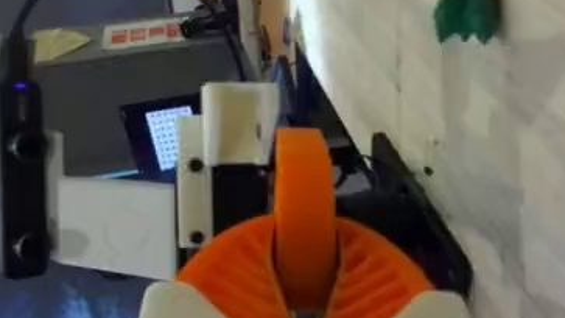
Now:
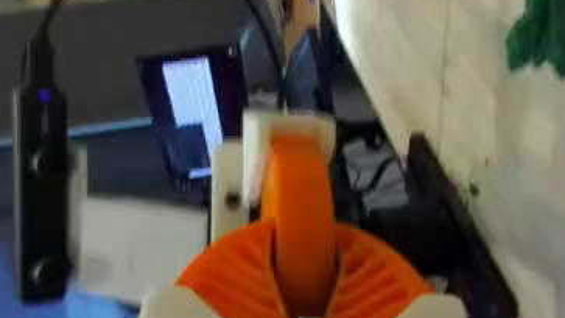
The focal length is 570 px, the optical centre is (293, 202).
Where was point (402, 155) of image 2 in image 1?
[367, 156]
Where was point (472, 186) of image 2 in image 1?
[426, 168]
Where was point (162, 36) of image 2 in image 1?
[147, 89]
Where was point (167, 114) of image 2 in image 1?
[151, 160]
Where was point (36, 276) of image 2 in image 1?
[18, 249]
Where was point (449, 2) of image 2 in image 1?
[396, 6]
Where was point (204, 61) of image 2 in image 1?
[187, 108]
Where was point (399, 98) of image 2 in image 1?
[362, 107]
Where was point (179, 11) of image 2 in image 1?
[163, 66]
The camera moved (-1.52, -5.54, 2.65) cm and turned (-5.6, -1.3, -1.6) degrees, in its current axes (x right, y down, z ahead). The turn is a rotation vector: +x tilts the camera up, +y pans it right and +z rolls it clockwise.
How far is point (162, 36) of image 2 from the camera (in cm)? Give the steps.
Same point in image 1: (147, 89)
Lens distortion: small
With the camera's turn undone = (147, 89) rotated by (5.6, 1.3, 1.6) degrees = (161, 27)
Disparity in y = 27 − 36 = -9 px, too small to triangulate
Estimated depth ≈ 289.1 cm
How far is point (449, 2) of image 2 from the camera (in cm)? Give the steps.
Same point in image 1: (396, 6)
Lens distortion: small
With the camera's turn undone = (396, 6) rotated by (5.6, 1.3, 1.6) degrees = (420, -56)
Disparity in y = -56 − 2 = -58 px
Pixels from centre = -56 − 202 = -258 px
Depth = (focal length × move down − pixels from centre × move ahead) ÷ disparity = (570 × (-5.54) − (-258) × 2.65) ÷ (-58) = (-3157.8 − (-683.7)) ÷ (-58) = -2474.1 ÷ (-58) = 42.7 cm
